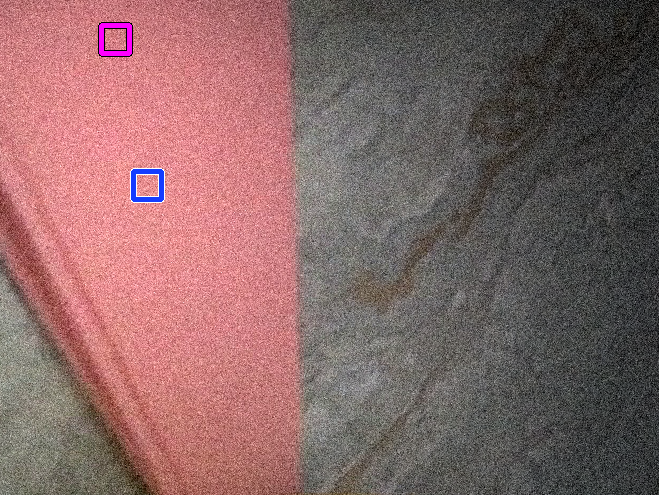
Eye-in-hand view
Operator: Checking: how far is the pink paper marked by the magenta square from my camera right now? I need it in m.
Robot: 0.069 m
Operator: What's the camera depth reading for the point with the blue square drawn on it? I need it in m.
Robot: 0.073 m
